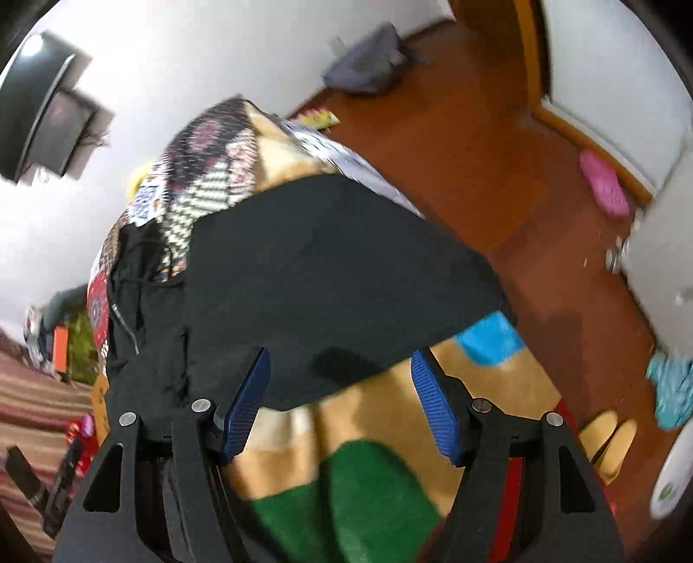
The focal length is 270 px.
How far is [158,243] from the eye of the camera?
452 mm

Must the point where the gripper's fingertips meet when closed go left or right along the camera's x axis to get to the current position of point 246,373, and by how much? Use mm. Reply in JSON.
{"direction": "left", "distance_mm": 33}

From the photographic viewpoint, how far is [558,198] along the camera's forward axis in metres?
0.544

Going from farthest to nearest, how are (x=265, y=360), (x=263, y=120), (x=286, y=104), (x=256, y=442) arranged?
1. (x=286, y=104)
2. (x=263, y=120)
3. (x=256, y=442)
4. (x=265, y=360)

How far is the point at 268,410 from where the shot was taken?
163mm

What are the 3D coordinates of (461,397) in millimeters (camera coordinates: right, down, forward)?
(40, 36, 75)

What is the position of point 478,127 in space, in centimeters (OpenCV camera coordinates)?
(49.7, -56.1, 72.8)

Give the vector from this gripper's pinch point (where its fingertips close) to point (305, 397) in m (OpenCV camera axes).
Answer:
(-0.022, 0.034, 0.030)

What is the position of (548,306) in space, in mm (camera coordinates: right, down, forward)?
(518, 51, 506)

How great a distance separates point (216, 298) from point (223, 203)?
229 mm

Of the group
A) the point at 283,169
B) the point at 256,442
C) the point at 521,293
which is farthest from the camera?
the point at 521,293

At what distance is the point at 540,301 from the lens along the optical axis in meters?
0.522

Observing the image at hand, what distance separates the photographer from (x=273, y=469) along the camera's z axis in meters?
0.138

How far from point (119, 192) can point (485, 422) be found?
1637 mm

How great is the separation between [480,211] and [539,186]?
0.717 feet

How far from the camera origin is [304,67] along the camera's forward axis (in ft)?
3.313

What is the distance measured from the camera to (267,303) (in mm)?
200

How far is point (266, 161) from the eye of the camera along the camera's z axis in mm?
404

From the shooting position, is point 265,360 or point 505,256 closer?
point 265,360

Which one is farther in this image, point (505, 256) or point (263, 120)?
point (505, 256)

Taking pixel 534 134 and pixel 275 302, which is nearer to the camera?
pixel 275 302

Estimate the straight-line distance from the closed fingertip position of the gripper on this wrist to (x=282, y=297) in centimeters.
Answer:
8.7

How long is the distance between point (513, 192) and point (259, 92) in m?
1.203

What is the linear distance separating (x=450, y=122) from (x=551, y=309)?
2.404 ft

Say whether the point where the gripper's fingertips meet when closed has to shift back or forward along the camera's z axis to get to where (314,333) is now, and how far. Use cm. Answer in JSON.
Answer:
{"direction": "forward", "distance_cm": 5.0}

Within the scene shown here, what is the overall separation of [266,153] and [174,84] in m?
0.997

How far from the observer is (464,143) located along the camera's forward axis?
2.432ft
